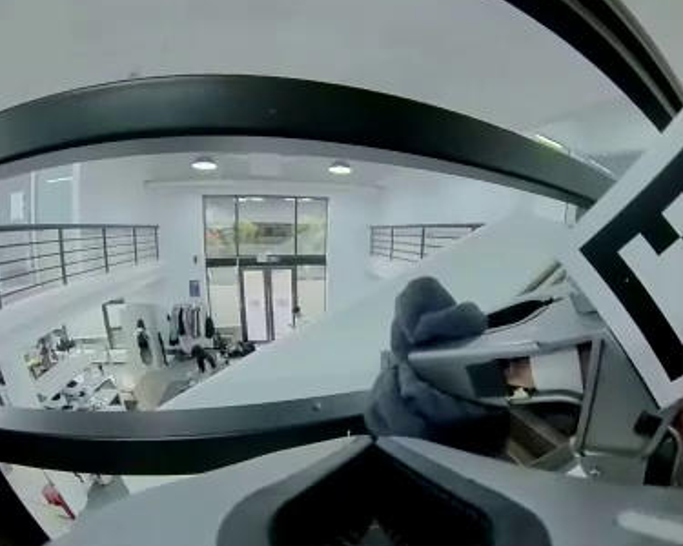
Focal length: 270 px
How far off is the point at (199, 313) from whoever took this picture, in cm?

697.6 cm

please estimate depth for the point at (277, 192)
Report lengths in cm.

747.0 cm

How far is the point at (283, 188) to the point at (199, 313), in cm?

403.0 cm

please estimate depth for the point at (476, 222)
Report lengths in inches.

152.9 in

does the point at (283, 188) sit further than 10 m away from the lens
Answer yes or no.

no

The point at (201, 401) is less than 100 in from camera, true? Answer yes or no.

yes

